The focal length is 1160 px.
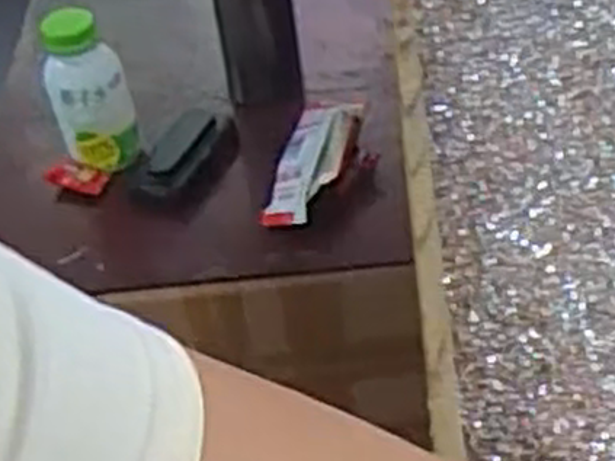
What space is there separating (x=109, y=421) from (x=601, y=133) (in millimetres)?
422

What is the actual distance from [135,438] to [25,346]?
34mm

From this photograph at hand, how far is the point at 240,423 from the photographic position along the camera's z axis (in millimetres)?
310

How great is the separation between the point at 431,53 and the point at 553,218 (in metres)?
0.152

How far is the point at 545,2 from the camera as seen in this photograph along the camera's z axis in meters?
0.735

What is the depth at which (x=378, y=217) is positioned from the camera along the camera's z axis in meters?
0.862

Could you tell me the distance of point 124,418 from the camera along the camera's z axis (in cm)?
28.5

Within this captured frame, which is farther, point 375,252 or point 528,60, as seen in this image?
point 375,252

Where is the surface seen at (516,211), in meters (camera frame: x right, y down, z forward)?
(0.107, -0.010, 0.586)

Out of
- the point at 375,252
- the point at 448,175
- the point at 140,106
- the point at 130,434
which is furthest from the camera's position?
the point at 140,106

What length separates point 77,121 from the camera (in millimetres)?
901

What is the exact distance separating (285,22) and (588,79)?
0.369m

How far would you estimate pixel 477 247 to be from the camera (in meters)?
0.575

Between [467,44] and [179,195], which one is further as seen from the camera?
[179,195]

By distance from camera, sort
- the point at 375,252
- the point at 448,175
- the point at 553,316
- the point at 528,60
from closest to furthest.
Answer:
the point at 553,316, the point at 448,175, the point at 528,60, the point at 375,252

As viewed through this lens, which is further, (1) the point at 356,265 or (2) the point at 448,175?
(1) the point at 356,265

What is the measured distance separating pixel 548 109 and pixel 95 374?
422mm

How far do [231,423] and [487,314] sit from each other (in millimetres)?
260

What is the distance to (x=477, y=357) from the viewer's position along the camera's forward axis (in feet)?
1.751

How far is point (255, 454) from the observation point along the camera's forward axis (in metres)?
0.306

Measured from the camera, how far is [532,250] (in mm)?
570

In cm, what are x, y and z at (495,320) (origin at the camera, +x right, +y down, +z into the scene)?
(8.9, 4.3, 54.2)

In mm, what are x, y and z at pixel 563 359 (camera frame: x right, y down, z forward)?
(118, 60, 525)
